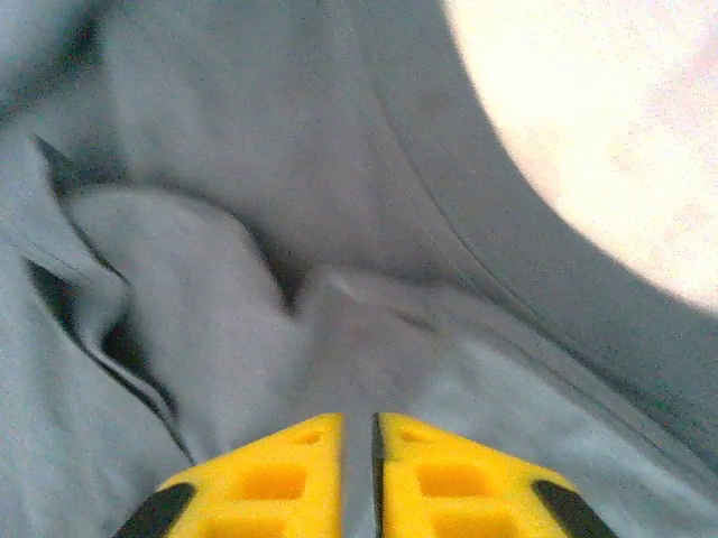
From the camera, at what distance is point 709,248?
114mm

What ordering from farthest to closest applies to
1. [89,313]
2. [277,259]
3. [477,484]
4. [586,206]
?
[89,313], [277,259], [586,206], [477,484]

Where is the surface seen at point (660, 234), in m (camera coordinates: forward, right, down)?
(0.116, 0.082, -0.010)

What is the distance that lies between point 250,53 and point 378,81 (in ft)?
0.141

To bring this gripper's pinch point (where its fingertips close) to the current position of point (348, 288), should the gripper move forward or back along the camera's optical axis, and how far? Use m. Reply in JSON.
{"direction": "forward", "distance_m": 0.051}

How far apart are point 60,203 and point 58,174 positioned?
1.2cm

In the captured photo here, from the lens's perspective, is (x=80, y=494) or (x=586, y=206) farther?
(x=80, y=494)

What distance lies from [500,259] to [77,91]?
0.161 meters

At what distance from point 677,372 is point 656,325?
0.049ft

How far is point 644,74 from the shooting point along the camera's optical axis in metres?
0.110

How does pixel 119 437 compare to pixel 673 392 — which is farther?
pixel 119 437

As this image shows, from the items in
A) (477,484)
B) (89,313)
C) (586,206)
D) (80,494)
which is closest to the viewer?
(477,484)

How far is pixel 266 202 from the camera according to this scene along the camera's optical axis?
0.148m

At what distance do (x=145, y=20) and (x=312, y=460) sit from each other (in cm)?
15.1

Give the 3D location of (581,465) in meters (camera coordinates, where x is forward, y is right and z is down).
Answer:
(0.129, 0.067, 0.058)

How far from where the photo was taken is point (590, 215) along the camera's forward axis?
0.120 m

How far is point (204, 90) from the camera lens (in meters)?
0.146

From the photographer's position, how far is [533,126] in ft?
0.393

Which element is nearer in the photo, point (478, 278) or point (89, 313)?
point (478, 278)

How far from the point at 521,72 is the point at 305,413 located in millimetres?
128

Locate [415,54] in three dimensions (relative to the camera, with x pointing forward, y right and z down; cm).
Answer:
(12.4, 1.8, -6.1)

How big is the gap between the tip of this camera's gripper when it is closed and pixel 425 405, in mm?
54

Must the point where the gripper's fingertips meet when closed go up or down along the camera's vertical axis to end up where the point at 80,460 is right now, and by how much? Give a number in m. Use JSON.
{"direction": "down", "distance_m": 0.051}

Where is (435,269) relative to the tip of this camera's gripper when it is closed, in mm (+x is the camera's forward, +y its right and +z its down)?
(43, 24, -35)

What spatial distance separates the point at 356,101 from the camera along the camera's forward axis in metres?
0.132

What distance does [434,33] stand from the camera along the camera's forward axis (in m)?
0.122

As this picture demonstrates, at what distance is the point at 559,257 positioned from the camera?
0.410 ft
